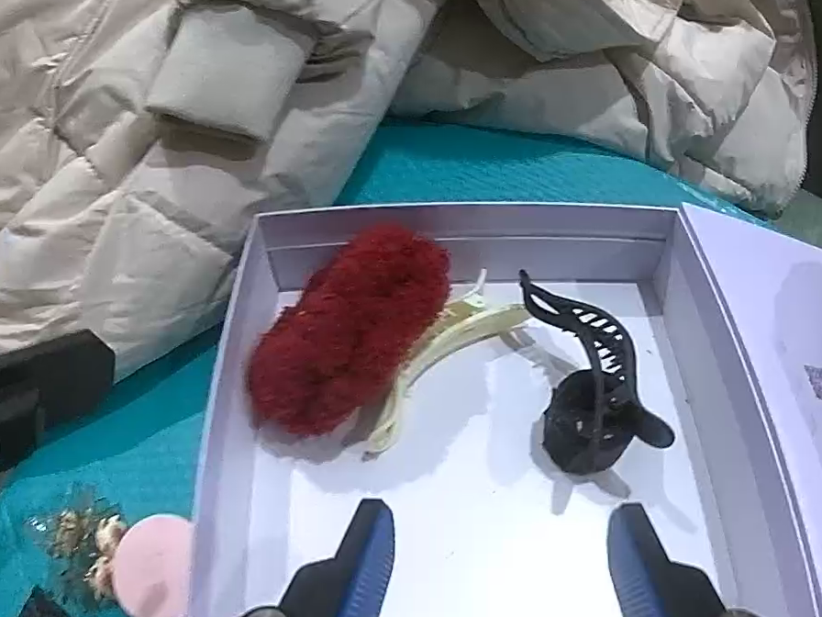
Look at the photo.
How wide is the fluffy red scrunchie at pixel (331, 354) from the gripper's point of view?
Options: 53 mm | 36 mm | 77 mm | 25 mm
53 mm
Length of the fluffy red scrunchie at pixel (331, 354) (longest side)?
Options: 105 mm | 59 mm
105 mm
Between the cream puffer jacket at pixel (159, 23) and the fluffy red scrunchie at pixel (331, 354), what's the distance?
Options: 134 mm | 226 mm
226 mm
